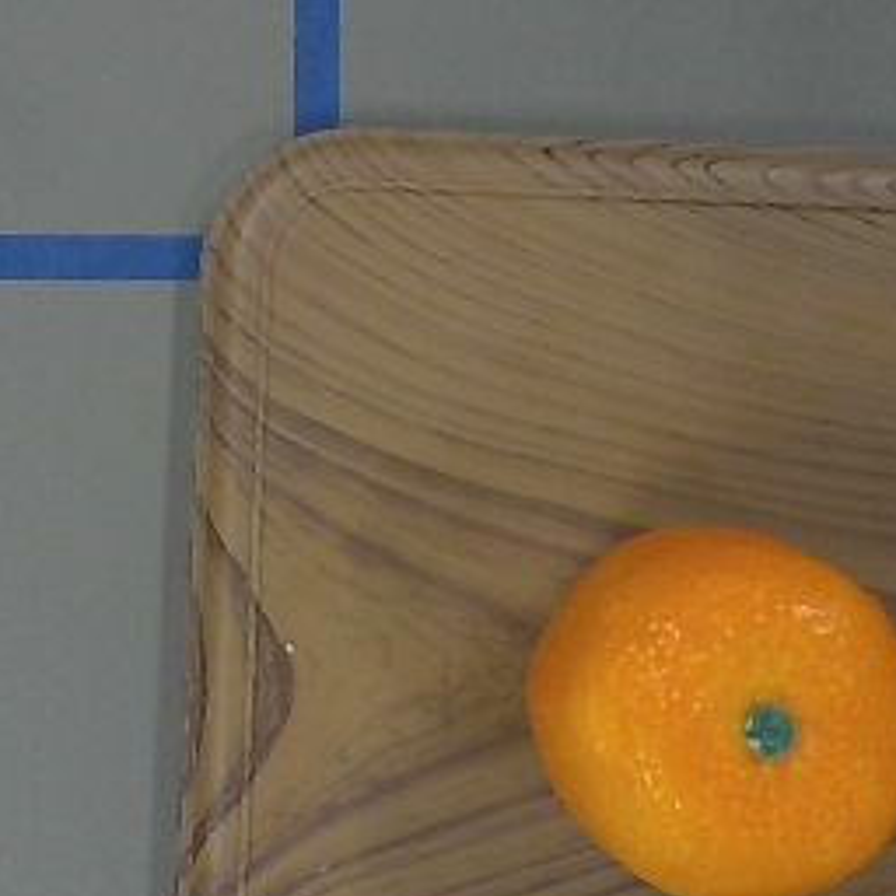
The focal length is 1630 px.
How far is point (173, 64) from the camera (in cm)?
35.9
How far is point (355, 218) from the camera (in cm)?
34.9
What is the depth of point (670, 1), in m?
0.36
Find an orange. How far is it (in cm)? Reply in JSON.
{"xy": [726, 712], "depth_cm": 29.8}
